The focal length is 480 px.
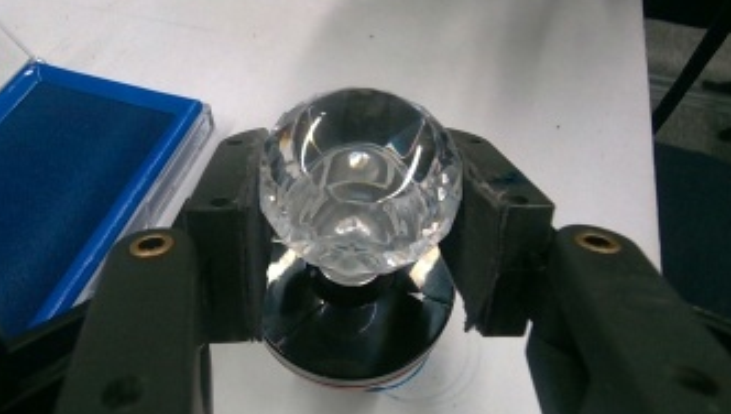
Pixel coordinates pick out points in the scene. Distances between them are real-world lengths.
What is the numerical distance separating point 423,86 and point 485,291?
15.5cm

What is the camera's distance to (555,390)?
7.2 cm

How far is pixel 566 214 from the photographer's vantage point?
0.611ft

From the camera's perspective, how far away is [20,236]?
0.492 ft

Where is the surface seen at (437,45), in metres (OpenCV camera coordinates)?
(0.034, -0.080, 0.237)

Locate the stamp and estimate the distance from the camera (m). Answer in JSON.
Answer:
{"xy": [359, 322], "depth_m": 0.101}

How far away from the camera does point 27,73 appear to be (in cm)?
18.8

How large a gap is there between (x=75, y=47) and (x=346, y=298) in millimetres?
213

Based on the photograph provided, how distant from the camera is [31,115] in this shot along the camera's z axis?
18.0cm

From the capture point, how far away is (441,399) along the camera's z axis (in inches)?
5.75

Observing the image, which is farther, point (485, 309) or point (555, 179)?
point (555, 179)

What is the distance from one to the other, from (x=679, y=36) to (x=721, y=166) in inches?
49.86

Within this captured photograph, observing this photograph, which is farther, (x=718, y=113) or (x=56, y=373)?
(x=718, y=113)

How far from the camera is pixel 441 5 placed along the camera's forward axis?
0.255m

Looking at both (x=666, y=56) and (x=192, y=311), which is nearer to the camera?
(x=192, y=311)

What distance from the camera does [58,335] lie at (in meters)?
0.065

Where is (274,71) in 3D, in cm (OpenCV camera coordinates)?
(-4.3, -6.4, 22.1)

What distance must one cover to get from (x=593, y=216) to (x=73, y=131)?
20.2 centimetres
